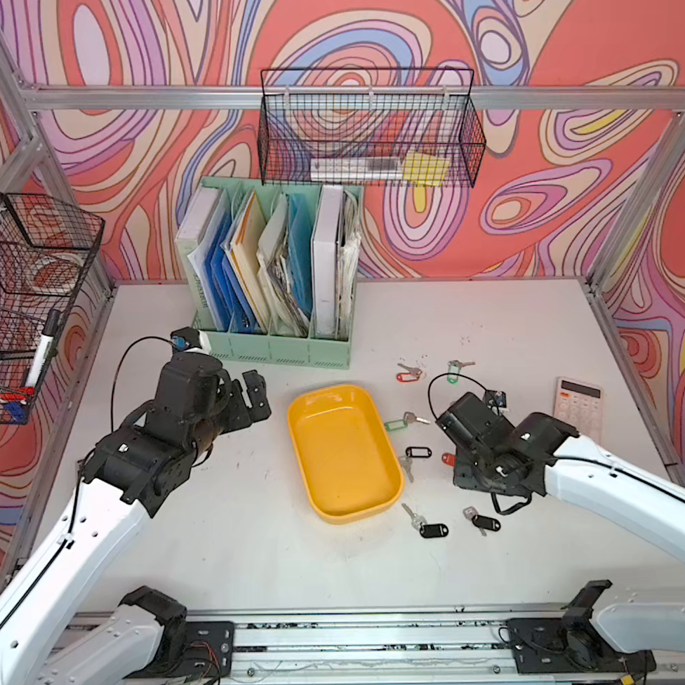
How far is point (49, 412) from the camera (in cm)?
103.1
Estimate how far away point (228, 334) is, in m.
1.024
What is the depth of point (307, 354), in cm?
104.0
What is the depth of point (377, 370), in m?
1.079
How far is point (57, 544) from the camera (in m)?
0.448
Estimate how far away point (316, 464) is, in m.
0.933
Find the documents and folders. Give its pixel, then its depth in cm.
(261, 264), 94.7 cm
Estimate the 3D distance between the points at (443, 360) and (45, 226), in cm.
83.0
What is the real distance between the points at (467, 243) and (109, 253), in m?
0.835
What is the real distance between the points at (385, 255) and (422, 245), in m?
0.089
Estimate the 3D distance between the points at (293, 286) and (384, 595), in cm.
57.2
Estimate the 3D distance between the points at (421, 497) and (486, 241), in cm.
60.6
